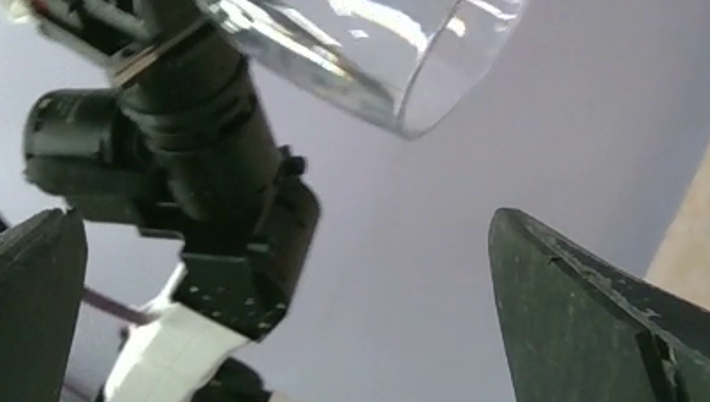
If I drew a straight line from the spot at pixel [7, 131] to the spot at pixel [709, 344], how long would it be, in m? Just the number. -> 0.839
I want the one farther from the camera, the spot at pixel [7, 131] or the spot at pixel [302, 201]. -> spot at pixel [7, 131]
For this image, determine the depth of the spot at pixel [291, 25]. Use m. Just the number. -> 0.187
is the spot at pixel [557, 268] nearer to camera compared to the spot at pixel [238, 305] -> yes
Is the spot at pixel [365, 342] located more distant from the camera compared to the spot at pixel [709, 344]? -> yes
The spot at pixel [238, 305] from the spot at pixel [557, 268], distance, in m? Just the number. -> 0.308
